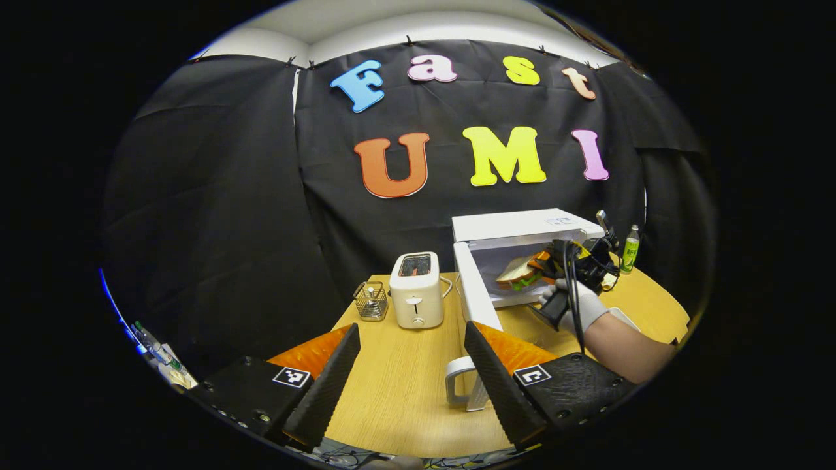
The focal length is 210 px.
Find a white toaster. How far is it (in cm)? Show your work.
Position in the image: (413, 279)
Edges: (390, 293), (440, 288)
Size in pixels = sqrt((440 - 390)**2 + (293 - 288)**2) = 50 px
Real size ~ 11.6 cm
Distance from the camera = focal length * real size / size in pixels = 210 * 11.6 / 50 = 48.7 cm
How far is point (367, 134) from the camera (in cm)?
76.7
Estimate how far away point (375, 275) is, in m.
0.928
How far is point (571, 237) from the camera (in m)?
0.426
